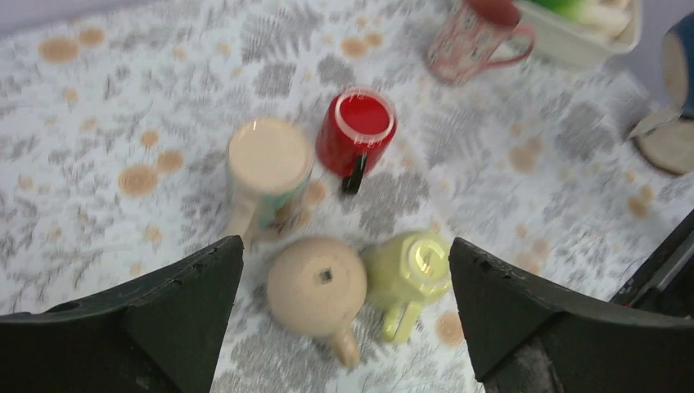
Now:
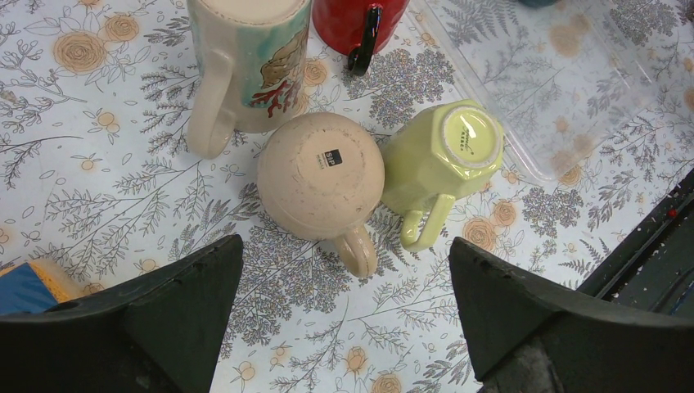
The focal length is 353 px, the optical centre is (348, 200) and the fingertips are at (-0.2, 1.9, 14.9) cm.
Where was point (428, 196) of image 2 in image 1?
[401, 302]
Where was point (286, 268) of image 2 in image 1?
[286, 359]
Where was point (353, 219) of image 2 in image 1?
[341, 322]
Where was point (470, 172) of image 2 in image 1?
[429, 290]
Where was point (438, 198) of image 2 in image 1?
[409, 304]
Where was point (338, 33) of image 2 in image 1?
[334, 164]
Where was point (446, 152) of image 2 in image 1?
[411, 273]
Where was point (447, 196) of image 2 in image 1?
[415, 303]
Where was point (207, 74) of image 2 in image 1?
[235, 213]
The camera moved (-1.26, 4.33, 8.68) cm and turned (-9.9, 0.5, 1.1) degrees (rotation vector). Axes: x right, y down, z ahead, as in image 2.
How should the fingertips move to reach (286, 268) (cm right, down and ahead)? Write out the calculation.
In image 1: (286, 359)
Lens distortion: small
Corrected for the turn = (286, 359) rotated by (9.9, -0.5, -1.1) degrees = (289, 292)
Shift in y = 292 − 268 = 24 px
Pixels from centre = 292 − 200 = 92 px
Depth = (focal length × move down − pixels from centre × move ahead) ÷ shift = (353 × 4.33 − 92 × 8.68) ÷ 24 = (1528.49 − 798.56) ÷ 24 = 729.93 ÷ 24 = 30.4 cm
Right of the camera = (x − centre x) × depth ÷ focal length = (286 − 348) × 30.4 ÷ 353 = -5.3 cm
Down from the camera = (y − centre y) × depth ÷ focal length = (268 − 200) × 30.4 ÷ 353 = 5.9 cm
Offset = (right, down, depth) − fingertips = (-5.3, 5.9, 30.4) − (-0.2, 1.9, 14.9) = (-5.1, 4.0, 15.5) cm
Would closing now pinch that exact spot? no
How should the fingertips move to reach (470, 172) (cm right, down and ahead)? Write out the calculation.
In image 1: (429, 290)
Lens distortion: small
Corrected for the turn = (429, 290) rotated by (9.9, -0.5, -1.1) degrees = (425, 226)
Shift in y = 226 − 172 = 54 px
Pixels from centre = 226 − 200 = 26 px
Depth = (focal length × move down − pixels from centre × move ahead) ÷ shift = (353 × 4.33 − 26 × 8.68) ÷ 54 = (1528.49 − 225.68) ÷ 54 = 1302.81 ÷ 54 = 24.1 cm
Right of the camera = (x − centre x) × depth ÷ focal length = (470 − 348) × 24.1 ÷ 353 = 8.3 cm
Down from the camera = (y − centre y) × depth ÷ focal length = (172 − 200) × 24.1 ÷ 353 = -1.9 cm
Offset = (right, down, depth) − fingertips = (8.3, -1.9, 24.1) − (-0.2, 1.9, 14.9) = (8.5, -3.8, 9.2) cm
Would closing now pinch that exact spot? no
